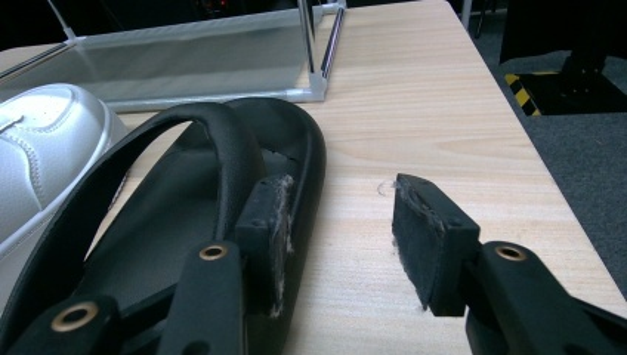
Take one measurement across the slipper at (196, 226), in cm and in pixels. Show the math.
Physical size ~ 12.4 cm
Edge pixels: (49, 226), (312, 226)
Apparent size = 312 - 49 = 263 px
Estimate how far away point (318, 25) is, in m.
0.434
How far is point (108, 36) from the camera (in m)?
0.555
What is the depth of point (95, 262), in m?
0.157
